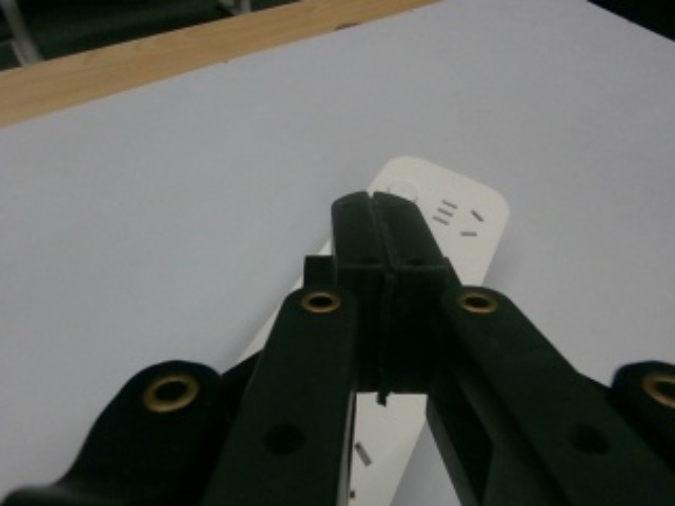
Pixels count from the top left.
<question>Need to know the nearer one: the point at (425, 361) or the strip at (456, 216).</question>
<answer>The point at (425, 361), I think.</answer>
